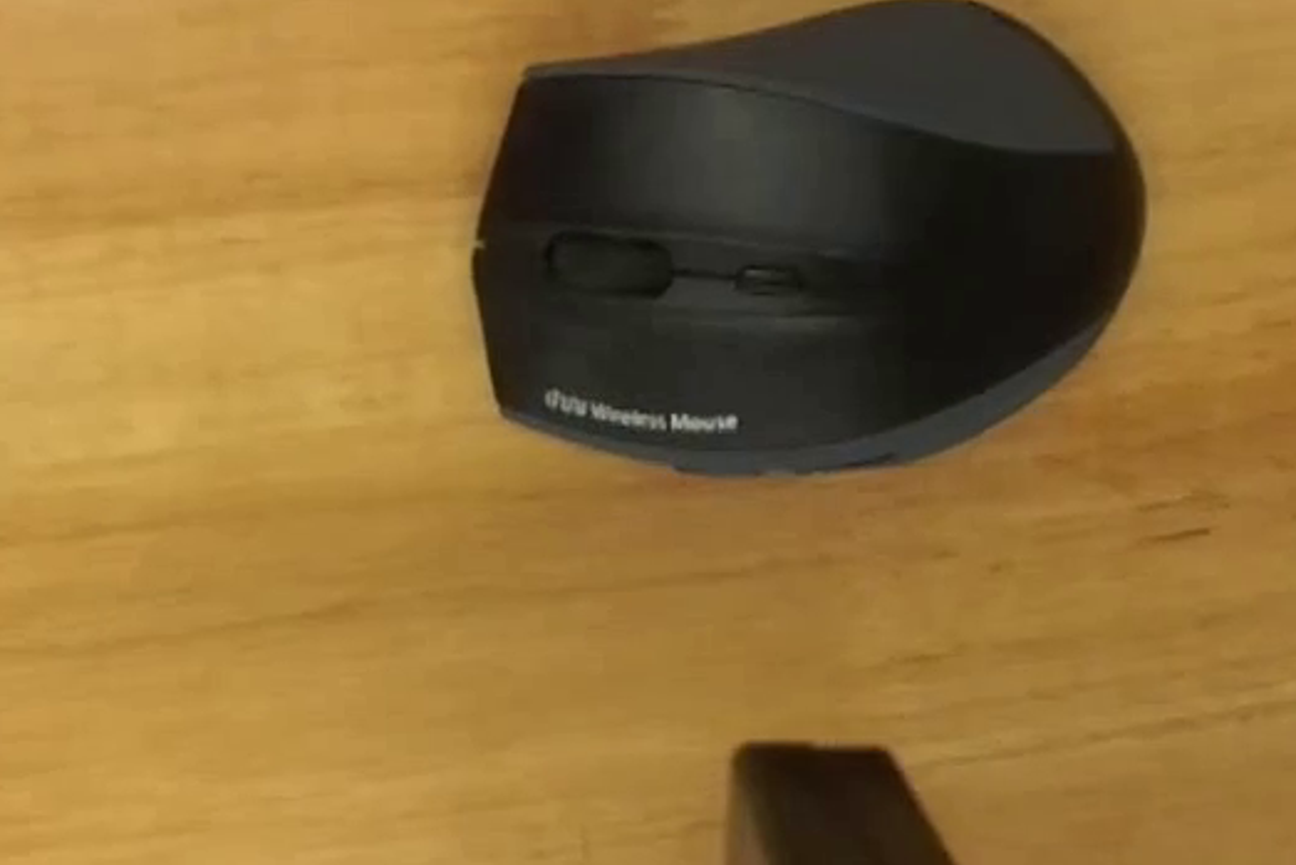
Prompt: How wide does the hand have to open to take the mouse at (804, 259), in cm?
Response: 6.4

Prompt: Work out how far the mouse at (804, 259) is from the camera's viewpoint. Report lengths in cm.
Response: 25.5

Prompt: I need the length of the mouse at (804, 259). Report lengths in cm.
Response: 10.0

